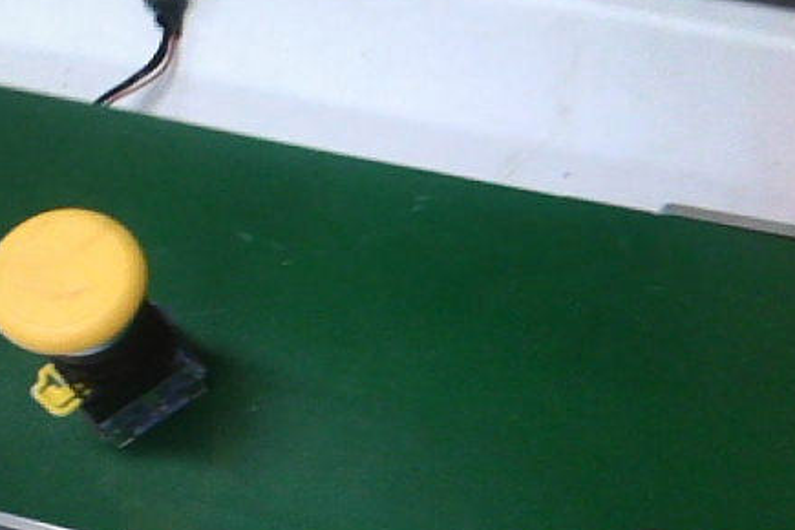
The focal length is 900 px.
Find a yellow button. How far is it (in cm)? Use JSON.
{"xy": [64, 282], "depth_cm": 20.8}
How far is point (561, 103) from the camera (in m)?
0.399
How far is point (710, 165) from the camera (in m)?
0.384
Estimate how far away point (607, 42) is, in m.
0.412
